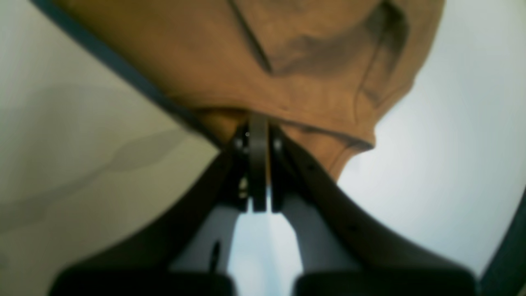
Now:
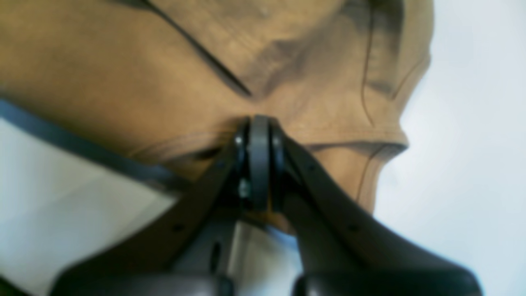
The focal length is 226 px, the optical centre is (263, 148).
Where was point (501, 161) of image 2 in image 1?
hidden
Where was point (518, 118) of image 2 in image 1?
[385, 207]
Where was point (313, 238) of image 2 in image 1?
on the gripper
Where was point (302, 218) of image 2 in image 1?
on the gripper
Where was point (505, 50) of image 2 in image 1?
[393, 155]
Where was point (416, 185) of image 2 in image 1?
[285, 253]
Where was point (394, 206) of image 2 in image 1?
[263, 267]
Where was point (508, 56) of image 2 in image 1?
[394, 160]
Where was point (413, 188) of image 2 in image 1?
[282, 254]
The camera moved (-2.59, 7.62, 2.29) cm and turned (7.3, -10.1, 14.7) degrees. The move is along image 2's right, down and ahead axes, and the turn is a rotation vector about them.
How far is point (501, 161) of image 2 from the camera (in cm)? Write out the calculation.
In image 1: hidden, so can't triangulate
Depth by eye ≈ 17.5 cm
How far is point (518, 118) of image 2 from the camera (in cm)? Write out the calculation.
In image 1: (385, 207)
Lens distortion: too large to triangulate
Depth by eye ≈ 18.3 cm
